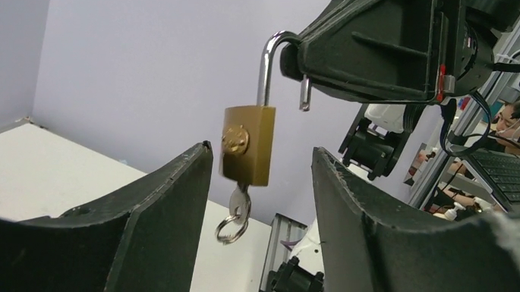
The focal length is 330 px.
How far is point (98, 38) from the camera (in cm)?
82.9
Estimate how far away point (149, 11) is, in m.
0.796
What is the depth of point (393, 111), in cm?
48.7
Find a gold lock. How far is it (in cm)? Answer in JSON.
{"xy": [247, 134], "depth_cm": 12.9}
